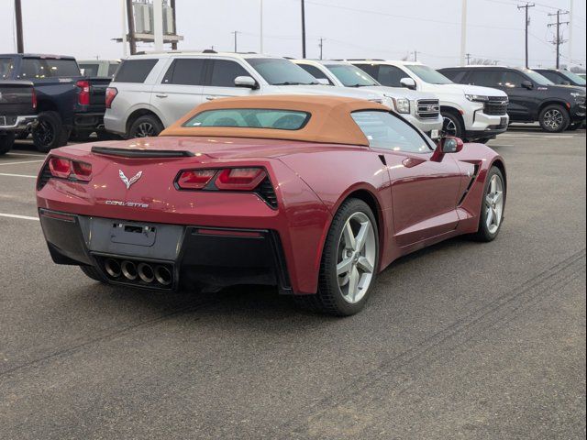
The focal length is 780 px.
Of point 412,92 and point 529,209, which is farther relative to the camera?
point 412,92

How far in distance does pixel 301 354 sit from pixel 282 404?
65cm

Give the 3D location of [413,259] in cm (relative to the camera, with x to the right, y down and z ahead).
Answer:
(93, 31, 608)

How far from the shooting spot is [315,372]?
367 centimetres

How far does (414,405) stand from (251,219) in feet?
4.19

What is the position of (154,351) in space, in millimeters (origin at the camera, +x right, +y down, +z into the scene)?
(-705, 668, 3953)

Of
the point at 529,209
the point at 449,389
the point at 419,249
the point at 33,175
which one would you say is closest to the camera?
the point at 449,389

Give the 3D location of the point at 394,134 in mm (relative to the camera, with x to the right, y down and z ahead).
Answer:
(735, -622, 5645)

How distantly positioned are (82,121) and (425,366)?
44.3 ft

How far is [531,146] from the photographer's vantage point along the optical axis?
1794 cm

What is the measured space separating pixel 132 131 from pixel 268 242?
9615 mm

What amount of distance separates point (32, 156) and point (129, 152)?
11.7m

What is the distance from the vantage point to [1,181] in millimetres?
11188

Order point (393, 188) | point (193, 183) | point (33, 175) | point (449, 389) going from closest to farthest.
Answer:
point (449, 389), point (193, 183), point (393, 188), point (33, 175)

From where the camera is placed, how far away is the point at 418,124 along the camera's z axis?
14.2 m

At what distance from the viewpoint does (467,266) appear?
586 centimetres

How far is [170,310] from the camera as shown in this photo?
4680mm

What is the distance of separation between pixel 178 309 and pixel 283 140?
126 centimetres

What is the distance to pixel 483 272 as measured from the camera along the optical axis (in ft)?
18.5

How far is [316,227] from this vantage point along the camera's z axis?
4.17 m

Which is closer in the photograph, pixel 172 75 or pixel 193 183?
pixel 193 183

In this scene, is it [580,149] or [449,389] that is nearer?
[449,389]

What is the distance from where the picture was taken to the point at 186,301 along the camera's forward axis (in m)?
4.88
